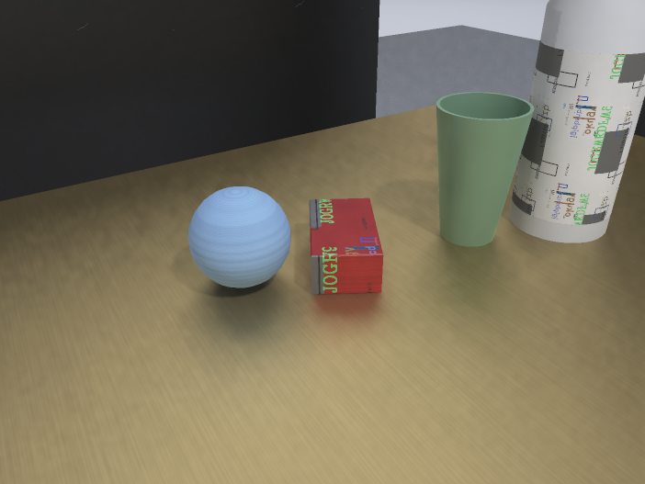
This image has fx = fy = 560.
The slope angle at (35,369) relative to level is 0 deg.
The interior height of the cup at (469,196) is 9.3 cm.
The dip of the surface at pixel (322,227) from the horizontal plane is 0 deg.
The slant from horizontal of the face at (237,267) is 86 deg.
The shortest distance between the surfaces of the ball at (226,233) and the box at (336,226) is 1.2 cm.
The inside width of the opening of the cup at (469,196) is 5.7 cm.
